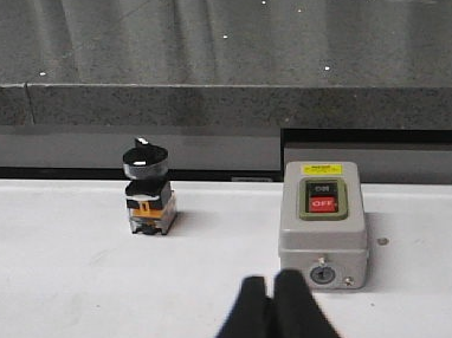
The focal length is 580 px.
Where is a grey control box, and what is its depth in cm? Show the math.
Location: (322, 231)
Edges: (281, 225), (365, 225)
Size in pixels = 365 - 281 = 84 px
Real size ≈ 5.5 cm
Distance from the camera = focal length · real size / size in pixels = 580 · 5.5 / 84 = 38.0 cm
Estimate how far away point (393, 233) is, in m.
0.455
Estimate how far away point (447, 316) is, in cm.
37.1
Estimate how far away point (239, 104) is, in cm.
49.7
